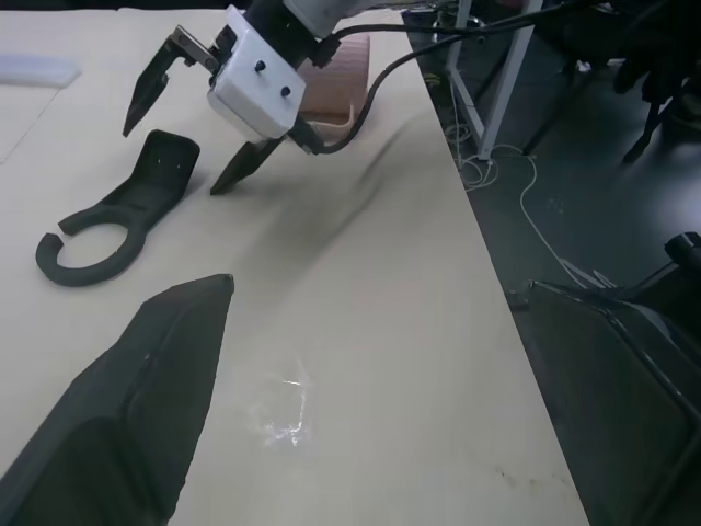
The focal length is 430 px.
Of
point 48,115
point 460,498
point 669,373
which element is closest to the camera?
point 669,373

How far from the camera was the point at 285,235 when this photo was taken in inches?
13.07

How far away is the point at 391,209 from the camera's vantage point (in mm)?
355

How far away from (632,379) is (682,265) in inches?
22.31

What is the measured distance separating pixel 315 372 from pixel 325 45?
218mm

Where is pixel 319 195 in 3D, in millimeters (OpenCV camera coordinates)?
(-26, -58, 363)

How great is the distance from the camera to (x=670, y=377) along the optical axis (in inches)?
2.40

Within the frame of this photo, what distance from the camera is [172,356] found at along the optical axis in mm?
68

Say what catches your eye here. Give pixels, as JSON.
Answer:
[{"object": "pale pink ribbed mug", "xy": [336, 88]}]

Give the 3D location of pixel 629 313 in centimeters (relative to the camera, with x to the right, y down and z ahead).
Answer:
(4.8, 0.9, 7.4)

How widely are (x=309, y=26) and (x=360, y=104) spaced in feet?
0.413

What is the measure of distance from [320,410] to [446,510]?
0.265 ft

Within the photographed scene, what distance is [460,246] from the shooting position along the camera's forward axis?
33.3cm

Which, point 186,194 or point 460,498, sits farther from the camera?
point 186,194

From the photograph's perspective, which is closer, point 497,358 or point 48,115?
point 497,358

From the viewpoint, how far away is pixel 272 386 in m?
0.249

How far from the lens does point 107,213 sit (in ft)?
1.097

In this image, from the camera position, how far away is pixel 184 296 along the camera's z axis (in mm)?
80
